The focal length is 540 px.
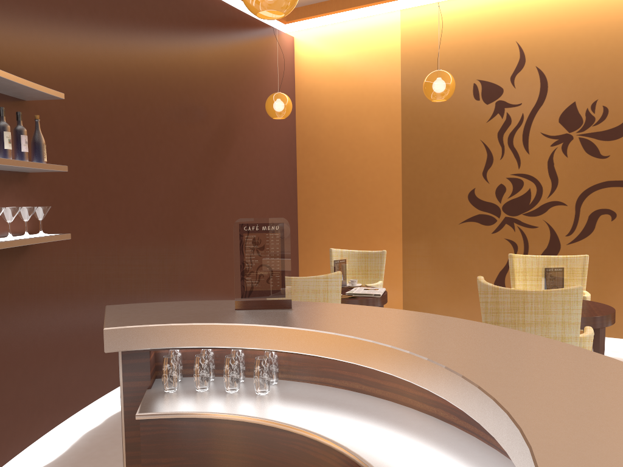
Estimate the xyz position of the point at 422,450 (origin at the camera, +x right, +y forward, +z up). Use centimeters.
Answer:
(34, 165, -66)

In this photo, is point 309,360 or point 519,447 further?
point 309,360

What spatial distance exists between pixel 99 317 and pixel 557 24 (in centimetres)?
533

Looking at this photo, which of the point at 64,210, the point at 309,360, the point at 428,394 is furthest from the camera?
the point at 64,210

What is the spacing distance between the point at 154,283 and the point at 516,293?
10.1 feet

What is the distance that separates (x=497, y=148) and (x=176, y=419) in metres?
5.11

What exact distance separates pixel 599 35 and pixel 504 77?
98cm

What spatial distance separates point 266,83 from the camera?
6749 millimetres

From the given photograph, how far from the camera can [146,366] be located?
2.23 metres

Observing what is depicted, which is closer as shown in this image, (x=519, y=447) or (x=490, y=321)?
(x=519, y=447)

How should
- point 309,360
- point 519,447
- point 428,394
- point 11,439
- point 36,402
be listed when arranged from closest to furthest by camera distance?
point 519,447, point 428,394, point 309,360, point 11,439, point 36,402

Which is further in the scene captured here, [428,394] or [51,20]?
[51,20]

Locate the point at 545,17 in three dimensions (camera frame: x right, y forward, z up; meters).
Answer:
(2.49, 5.75, 2.30)

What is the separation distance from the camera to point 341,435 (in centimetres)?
176

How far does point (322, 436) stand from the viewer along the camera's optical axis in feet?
5.76

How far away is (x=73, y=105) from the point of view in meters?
3.85

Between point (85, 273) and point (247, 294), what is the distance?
6.73 ft

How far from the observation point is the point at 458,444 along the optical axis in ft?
5.52

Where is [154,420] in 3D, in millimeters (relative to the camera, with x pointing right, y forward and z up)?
(-581, 1993, -691)

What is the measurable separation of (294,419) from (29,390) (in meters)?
2.25

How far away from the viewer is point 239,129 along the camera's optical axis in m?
6.25

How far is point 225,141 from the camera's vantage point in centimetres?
600

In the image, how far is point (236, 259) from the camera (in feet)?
8.03
